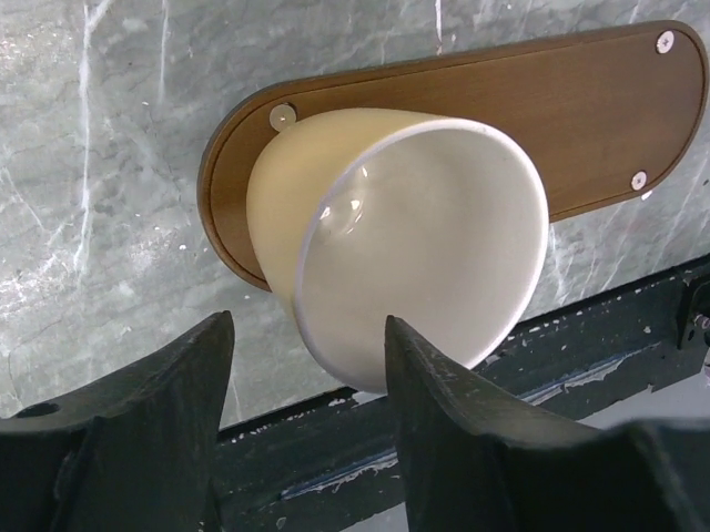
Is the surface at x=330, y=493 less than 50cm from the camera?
Yes.

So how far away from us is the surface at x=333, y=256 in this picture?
Looks like 19.4cm.

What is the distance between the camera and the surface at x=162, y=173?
It's 21.5cm away.

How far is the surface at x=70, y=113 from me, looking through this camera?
The depth is 19.1cm.

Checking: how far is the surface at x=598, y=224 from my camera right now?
34.9cm, roughly.

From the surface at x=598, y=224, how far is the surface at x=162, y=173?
Somewhere around 29.3cm.

